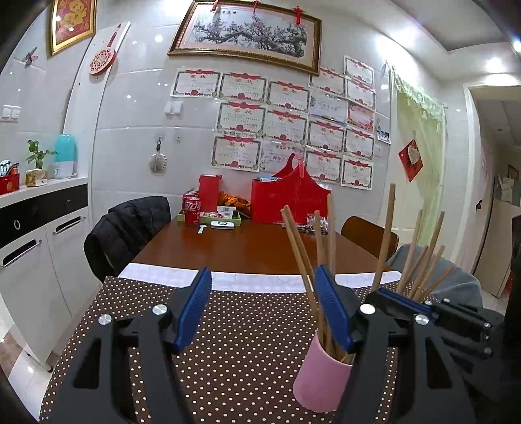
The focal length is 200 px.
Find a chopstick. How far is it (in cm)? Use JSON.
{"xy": [402, 281], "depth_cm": 16.8}
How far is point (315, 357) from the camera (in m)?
0.161
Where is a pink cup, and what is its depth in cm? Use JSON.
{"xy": [321, 380], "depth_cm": 14.8}
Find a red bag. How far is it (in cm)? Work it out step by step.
Pixel: (297, 190)
Edge pixels: (251, 187), (328, 190)
Apparent size = sqrt((328 - 251)^2 + (190 - 187)^2) = 77 px
Real size: about 40.9 cm
Distance = focal length * real size / apparent size = 200 * 40.9 / 77 = 106.2 cm
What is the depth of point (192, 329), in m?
0.078
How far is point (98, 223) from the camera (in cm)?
47.2
